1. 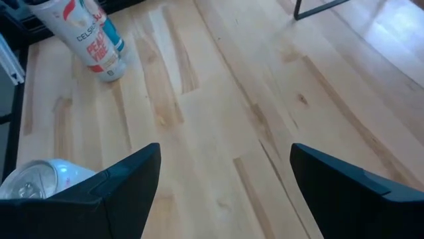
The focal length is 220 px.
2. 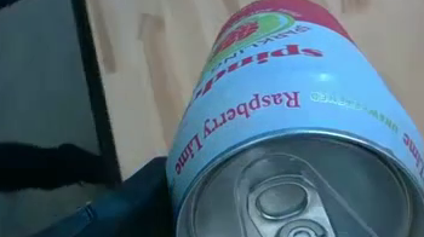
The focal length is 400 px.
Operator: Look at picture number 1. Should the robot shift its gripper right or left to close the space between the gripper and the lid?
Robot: Left.
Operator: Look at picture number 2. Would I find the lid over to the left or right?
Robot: Right.
